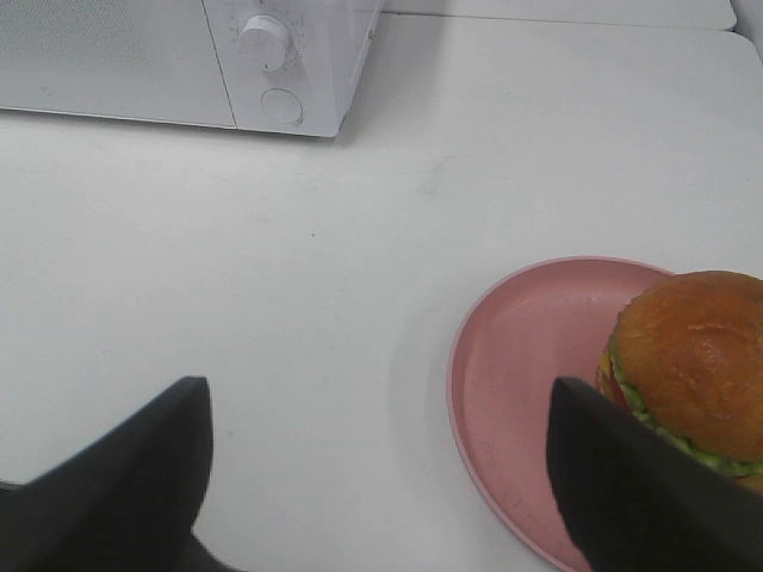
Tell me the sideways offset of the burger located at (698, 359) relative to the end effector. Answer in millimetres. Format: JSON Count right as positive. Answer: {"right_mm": 160}
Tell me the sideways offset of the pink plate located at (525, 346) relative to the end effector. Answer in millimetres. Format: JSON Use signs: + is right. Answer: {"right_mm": 100}
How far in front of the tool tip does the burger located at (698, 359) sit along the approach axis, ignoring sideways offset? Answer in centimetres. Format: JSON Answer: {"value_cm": 15.7}
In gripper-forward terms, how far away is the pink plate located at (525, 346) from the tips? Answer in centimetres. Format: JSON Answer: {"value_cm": 24.7}
